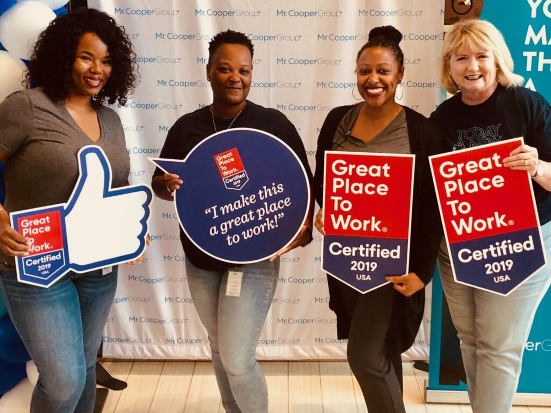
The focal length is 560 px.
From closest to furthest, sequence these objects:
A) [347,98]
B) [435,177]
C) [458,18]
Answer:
1. [435,177]
2. [458,18]
3. [347,98]

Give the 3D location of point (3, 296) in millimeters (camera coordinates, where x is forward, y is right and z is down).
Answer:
(1886, -921, 303)

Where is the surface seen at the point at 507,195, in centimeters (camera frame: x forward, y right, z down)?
(178, 74, -4)

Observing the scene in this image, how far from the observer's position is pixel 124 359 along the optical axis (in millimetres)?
3002

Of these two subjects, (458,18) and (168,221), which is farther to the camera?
(168,221)

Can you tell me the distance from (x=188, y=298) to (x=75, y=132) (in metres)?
1.37

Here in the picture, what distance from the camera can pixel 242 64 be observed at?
183 centimetres

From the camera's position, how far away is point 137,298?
2887mm

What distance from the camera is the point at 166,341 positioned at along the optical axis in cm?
296

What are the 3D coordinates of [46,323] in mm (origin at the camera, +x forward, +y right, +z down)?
(1743, -717, 367)

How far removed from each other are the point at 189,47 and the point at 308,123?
66 cm

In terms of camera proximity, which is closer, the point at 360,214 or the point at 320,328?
the point at 360,214

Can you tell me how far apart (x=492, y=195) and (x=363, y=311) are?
22.3 inches

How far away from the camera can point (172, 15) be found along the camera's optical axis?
2.58 m

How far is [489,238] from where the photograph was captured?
1.83 meters

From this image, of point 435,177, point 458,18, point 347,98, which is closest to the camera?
point 435,177

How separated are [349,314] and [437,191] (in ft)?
1.76

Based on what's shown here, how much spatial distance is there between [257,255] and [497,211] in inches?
31.5

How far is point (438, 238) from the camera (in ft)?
6.05

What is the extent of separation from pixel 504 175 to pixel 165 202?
1.61m

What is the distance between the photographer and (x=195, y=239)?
6.25ft

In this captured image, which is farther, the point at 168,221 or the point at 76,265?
the point at 168,221

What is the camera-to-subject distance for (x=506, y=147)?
1729mm
